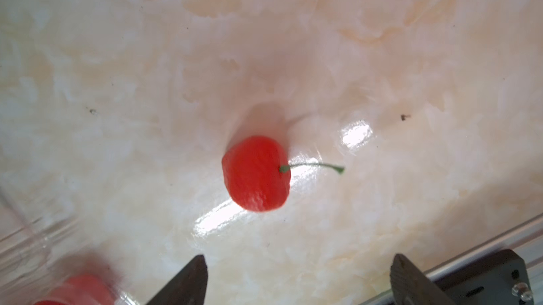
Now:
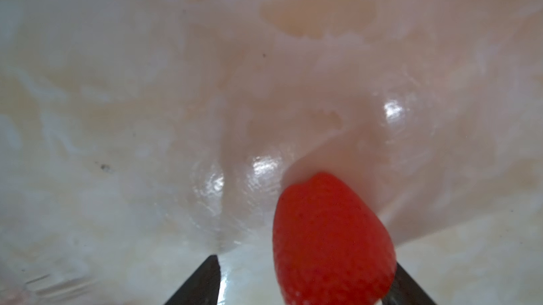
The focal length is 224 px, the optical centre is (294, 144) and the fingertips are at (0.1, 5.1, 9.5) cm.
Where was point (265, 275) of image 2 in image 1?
[210, 197]
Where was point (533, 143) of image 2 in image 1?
[352, 71]
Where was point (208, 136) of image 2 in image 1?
[159, 82]
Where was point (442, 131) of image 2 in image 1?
[297, 66]
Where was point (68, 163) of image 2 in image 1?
[67, 110]
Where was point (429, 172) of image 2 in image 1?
[299, 96]
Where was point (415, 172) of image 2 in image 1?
[291, 96]
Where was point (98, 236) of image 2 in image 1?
[83, 173]
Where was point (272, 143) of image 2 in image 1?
[199, 83]
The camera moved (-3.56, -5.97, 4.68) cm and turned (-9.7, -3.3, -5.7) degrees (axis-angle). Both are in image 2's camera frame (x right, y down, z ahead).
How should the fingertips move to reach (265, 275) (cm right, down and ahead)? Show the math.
In image 1: (210, 197)
Lens distortion: small
Corrected for the turn = (210, 197) rotated by (9.7, 3.3, 5.7) degrees = (223, 150)
Disparity in y = 150 - 275 = -125 px
Pixels from centre = 150 - 144 = 6 px
Depth = (focal length * move down - pixels from centre * move ahead) / disparity = (224 * (-5.97) - 6 * 4.68) / (-125) = (-1337.28 - 28.08) / (-125) = -1365.36 / (-125) = 10.9 cm
Right of the camera ≈ -1.4 cm
Down from the camera ≈ 5.9 cm
From the fingertips = (right, down, depth) - fingertips = (-1.4, 5.9, 10.9) - (0.1, 5.1, 9.5) = (-1.5, 0.8, 1.4) cm
If I closed now, would that point be between the fingertips? maybe
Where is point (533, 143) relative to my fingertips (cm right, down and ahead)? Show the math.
In image 1: (352, 71)
Lens distortion: small
Corrected for the turn = (352, 71) rotated by (9.7, 3.3, 5.7) degrees = (380, 32)
Disparity in x = 380 - 533 = -153 px
Pixels from centre = 380 - 294 = 86 px
Depth = (focal length * move right - pixels from centre * move ahead) / disparity = (224 * (-3.56) - 86 * 4.68) / (-153) = (-797.44 - 402.48) / (-153) = -1199.92 / (-153) = 7.8 cm
Right of the camera = (x - centre x) * depth / focal length = (533 - 294) * 7.8 / 224 = 8.3 cm
Down from the camera = (y - centre y) * depth / focal length = (143 - 144) * 7.8 / 224 = 0.0 cm
From the fingertips = (right, down, depth) - fingertips = (8.3, 0.0, 7.8) - (0.1, 5.1, 9.5) = (8.2, -5.1, -1.7) cm
If I closed now, would that point be between the fingertips? no
